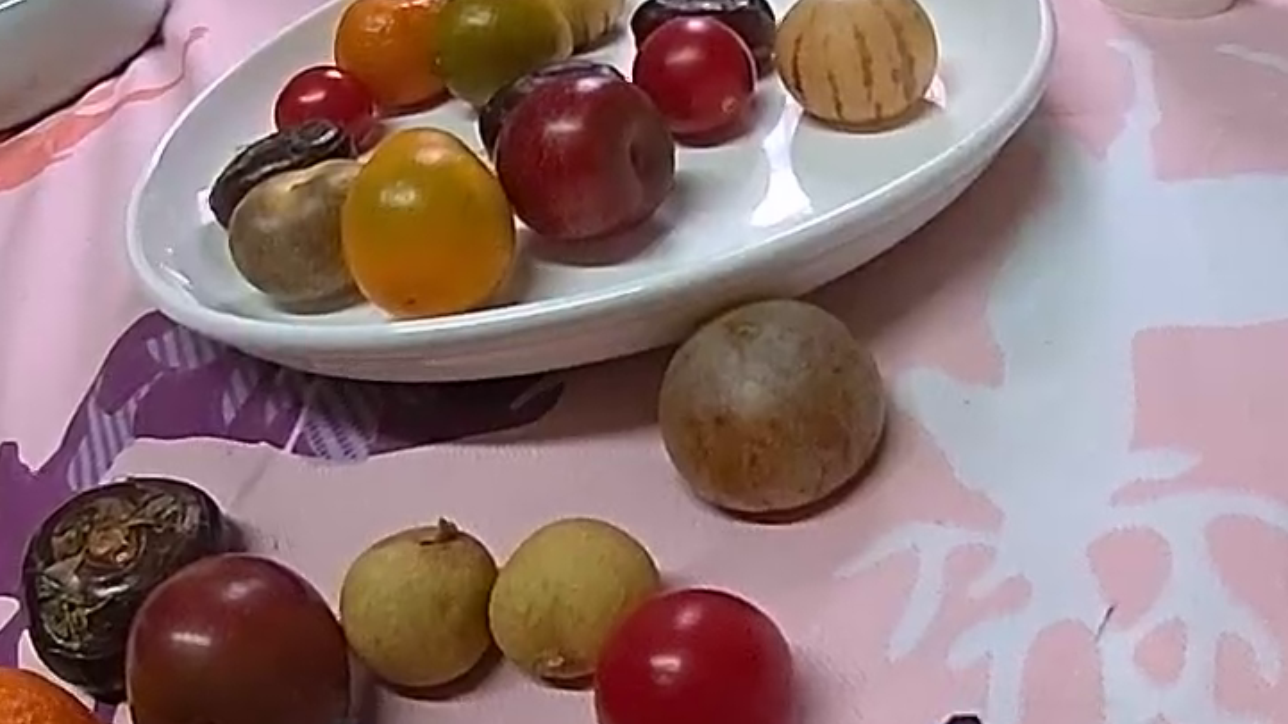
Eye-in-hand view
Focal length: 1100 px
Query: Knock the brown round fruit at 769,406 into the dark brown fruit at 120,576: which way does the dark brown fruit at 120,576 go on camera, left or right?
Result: left
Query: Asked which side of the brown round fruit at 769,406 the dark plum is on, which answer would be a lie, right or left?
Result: right
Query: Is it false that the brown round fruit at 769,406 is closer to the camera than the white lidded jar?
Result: no
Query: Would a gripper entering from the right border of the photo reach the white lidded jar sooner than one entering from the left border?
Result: no
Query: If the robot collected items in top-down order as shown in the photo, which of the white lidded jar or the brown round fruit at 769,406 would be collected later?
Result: the brown round fruit
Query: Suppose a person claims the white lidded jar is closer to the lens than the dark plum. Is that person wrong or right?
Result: wrong
